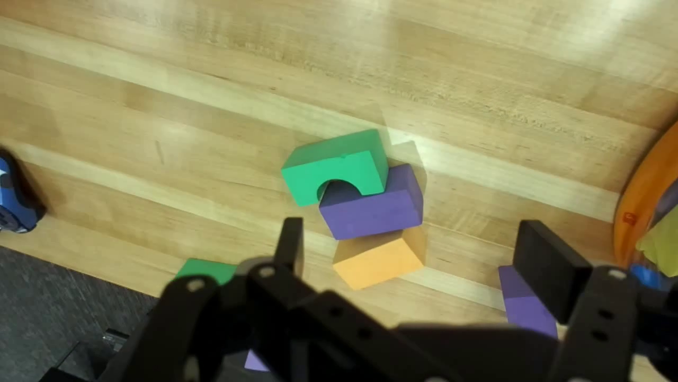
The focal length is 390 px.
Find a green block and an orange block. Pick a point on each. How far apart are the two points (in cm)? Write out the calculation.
Green block: at (345, 158), depth ≈ 28.5 cm
Orange block: at (375, 258), depth ≈ 33.1 cm
Difference across the image ≈ 8.5 cm
Depth difference = 33.1 − 28.5 = 4.6 cm
Distance = √(difference across the image² + depth difference²) = √(8.5² + 4.6²) = 9.7 cm
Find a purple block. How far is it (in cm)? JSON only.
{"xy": [358, 215], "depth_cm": 30.8}
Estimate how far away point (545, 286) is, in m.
0.137
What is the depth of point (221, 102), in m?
0.323
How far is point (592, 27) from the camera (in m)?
0.238
